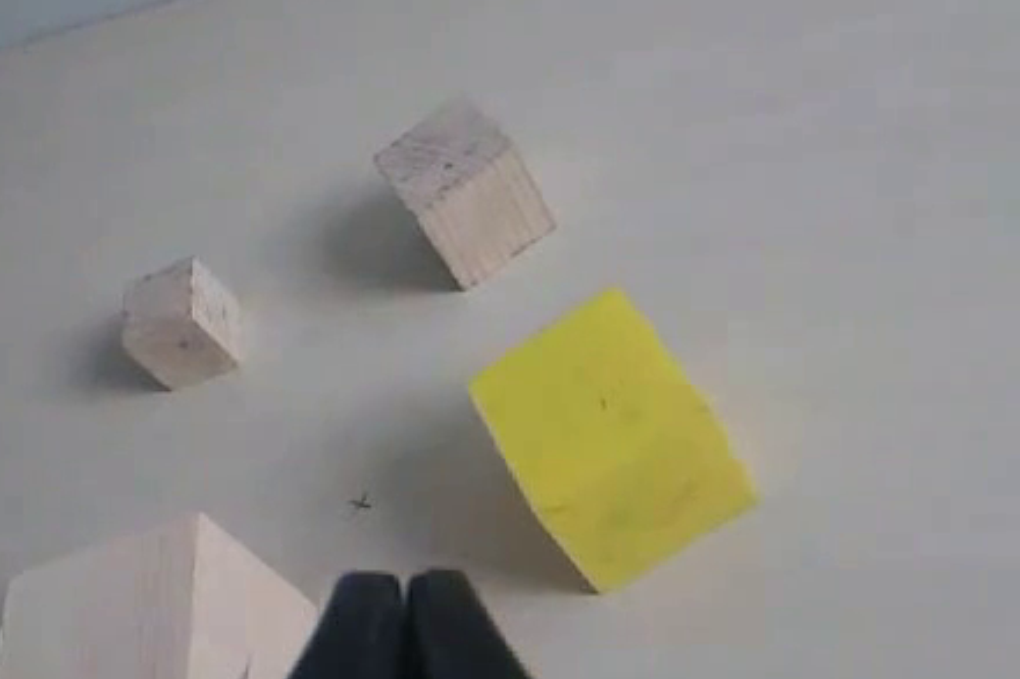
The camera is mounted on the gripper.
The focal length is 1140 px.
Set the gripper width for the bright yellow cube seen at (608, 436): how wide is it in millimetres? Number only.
60
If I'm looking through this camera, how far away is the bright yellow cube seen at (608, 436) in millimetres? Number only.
344
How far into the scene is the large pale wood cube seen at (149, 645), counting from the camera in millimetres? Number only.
350
